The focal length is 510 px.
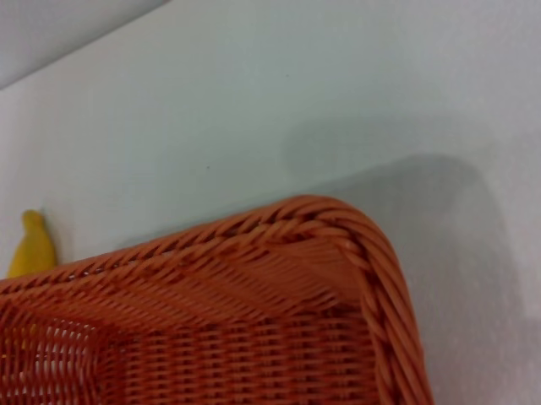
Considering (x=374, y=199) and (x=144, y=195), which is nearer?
(x=374, y=199)

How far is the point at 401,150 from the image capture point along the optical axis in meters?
0.27

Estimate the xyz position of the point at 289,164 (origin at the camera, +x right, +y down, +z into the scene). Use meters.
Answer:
(0.008, -0.024, 0.307)

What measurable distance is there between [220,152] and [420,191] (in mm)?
141

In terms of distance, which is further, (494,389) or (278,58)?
(278,58)

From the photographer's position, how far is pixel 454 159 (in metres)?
0.25

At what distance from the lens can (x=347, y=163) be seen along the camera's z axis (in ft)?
0.93

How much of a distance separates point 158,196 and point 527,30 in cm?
25.1

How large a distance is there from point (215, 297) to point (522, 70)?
7.29 inches

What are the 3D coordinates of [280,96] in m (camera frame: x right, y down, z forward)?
(0.002, -0.067, 0.321)

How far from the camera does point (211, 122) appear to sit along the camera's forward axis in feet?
1.16

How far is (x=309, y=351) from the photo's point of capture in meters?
0.26

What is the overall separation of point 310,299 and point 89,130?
278 mm

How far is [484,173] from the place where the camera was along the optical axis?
0.24 m

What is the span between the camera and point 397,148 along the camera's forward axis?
27.0cm

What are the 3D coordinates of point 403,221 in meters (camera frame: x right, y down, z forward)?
(0.065, 0.009, 0.262)

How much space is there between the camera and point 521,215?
0.23m

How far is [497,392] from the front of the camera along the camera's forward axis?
8.87 inches

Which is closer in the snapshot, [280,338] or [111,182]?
[280,338]

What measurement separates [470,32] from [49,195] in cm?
36.6

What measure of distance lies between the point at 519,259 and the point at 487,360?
47 millimetres
